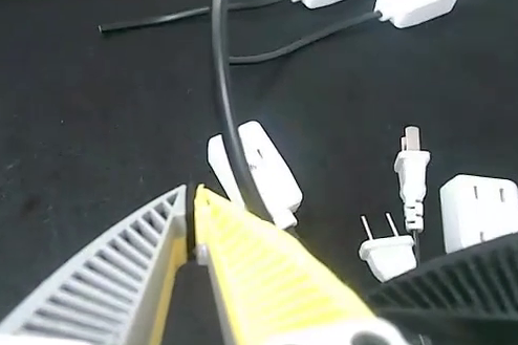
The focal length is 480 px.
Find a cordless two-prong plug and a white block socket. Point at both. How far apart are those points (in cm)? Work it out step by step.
Cordless two-prong plug: pixel (385, 249), depth ≈ 21.8 cm
White block socket: pixel (479, 210), depth ≈ 22.2 cm
Offset in the image plane ≈ 4.8 cm
Depth offset = 22.2 - 21.8 = 0.4 cm
Distance = √(offset in the image plane² + depth offset²) = √(4.8² + 0.4²) = 4.8 cm
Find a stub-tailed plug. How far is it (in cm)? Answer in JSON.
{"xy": [409, 175], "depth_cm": 23.7}
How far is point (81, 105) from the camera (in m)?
0.274
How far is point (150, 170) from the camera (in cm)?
25.1
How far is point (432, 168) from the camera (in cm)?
25.7
